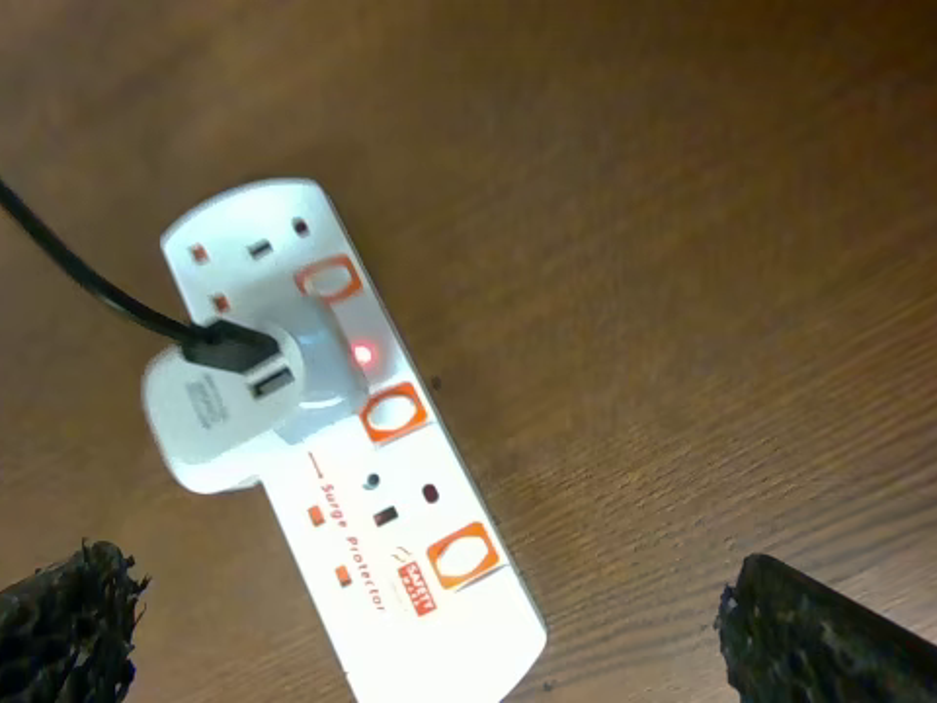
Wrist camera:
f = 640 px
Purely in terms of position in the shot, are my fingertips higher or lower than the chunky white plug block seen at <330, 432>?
Lower.

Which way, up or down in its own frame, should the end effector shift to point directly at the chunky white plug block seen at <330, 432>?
Down.

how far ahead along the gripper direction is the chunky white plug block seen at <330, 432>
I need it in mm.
116 mm.

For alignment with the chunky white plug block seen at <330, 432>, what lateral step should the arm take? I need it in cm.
Left: 3.7 cm.

